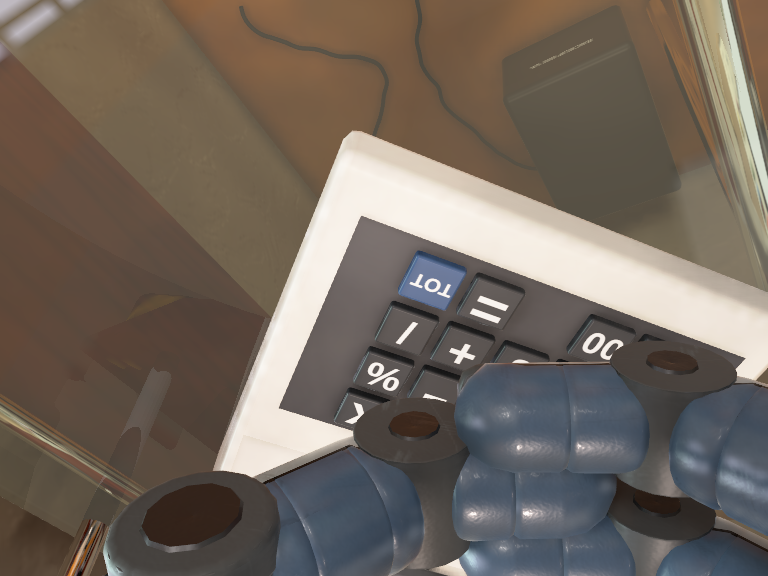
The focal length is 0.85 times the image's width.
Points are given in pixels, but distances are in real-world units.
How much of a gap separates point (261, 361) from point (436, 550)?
7.83 inches

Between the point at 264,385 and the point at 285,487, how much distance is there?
0.207 meters

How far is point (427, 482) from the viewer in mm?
90

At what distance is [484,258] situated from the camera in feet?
0.812

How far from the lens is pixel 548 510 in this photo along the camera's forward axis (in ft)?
0.298

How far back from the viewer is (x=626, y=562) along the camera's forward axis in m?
0.093

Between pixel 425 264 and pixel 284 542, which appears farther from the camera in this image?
pixel 425 264

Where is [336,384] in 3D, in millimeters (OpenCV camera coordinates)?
(-21, 42, 284)

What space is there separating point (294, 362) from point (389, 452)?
0.629 feet

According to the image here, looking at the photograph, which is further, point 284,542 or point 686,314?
point 686,314

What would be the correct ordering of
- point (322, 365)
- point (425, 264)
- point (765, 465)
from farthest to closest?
point (322, 365) > point (425, 264) > point (765, 465)

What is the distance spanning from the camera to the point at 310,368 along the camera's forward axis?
0.918 feet

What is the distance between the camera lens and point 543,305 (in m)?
0.258

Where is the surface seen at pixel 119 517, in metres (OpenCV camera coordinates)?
(-0.032, 0.028, 0.079)

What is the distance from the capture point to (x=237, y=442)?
11.99 inches

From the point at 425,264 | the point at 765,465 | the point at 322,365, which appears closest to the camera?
the point at 765,465

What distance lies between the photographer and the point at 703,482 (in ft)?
0.264

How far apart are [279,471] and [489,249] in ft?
0.559

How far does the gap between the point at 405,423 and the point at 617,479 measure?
36 millimetres

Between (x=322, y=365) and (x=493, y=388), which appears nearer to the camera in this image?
(x=493, y=388)

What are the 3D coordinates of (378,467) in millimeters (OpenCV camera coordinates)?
(-1, 24, 89)

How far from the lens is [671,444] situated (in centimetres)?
8.4
